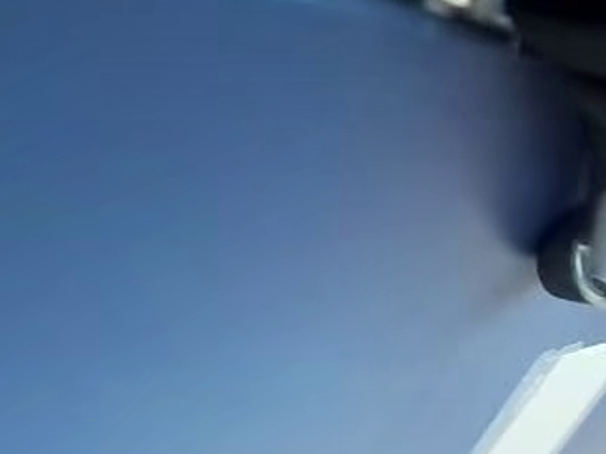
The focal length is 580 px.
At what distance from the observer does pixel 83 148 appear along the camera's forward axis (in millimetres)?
58

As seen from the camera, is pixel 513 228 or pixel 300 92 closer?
pixel 300 92

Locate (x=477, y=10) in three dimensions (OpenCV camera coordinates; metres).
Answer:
(0.023, -0.028, 0.075)

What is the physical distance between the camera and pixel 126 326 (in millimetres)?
72

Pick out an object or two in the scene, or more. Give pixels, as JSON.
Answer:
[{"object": "folder", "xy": [116, 324]}, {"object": "white label", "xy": [537, 441]}]

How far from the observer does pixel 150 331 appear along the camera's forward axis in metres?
0.074

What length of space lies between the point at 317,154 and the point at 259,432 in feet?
0.172

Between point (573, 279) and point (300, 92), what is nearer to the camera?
point (300, 92)

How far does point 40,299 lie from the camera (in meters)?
0.064

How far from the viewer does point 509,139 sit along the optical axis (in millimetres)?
85

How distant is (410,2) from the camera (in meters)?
0.066

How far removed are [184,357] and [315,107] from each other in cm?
3.8

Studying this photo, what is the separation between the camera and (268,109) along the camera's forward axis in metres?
0.065

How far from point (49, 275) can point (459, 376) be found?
8.6 cm

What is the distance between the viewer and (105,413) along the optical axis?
0.079 meters

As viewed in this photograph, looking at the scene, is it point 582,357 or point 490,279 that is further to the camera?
point 582,357

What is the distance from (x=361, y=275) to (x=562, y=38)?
42 mm

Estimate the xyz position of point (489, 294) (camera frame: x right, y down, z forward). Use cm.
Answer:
(3.5, 1.3, 10.6)
